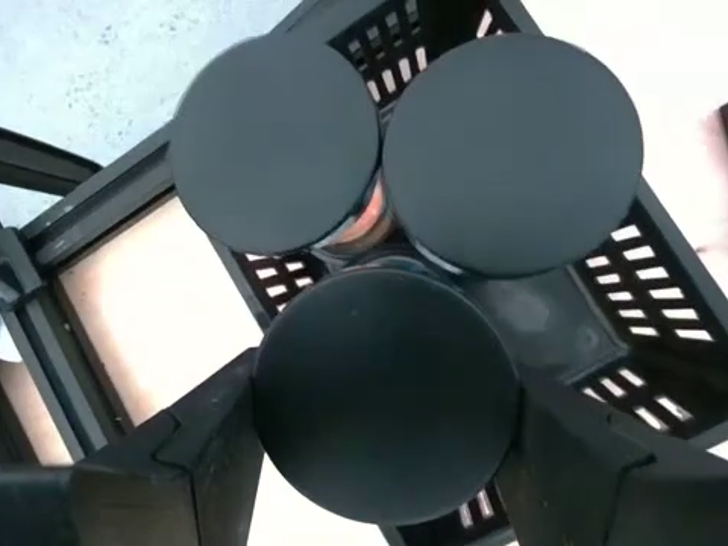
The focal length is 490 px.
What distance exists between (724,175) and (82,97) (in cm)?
124.8

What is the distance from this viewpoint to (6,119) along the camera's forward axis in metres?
1.11

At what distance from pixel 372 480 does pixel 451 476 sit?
0.044 ft

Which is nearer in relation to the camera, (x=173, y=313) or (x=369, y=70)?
(x=369, y=70)

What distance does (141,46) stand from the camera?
1.06 m

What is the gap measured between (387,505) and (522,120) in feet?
0.23

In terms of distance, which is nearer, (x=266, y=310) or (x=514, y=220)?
(x=514, y=220)

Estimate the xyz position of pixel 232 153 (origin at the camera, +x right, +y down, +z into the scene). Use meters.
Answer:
(-0.028, -0.025, 0.102)

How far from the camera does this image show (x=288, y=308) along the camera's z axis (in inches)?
3.43

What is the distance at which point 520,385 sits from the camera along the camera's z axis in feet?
0.28

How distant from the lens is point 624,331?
0.587 ft

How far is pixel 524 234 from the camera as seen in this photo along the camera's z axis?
0.08m

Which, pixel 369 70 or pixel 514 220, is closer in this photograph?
pixel 514 220

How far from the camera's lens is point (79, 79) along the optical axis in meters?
1.08

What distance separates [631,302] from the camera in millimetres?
166

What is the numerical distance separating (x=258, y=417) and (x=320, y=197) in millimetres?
44

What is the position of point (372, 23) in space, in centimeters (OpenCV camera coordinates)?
(0.2, -7.4, 14.6)
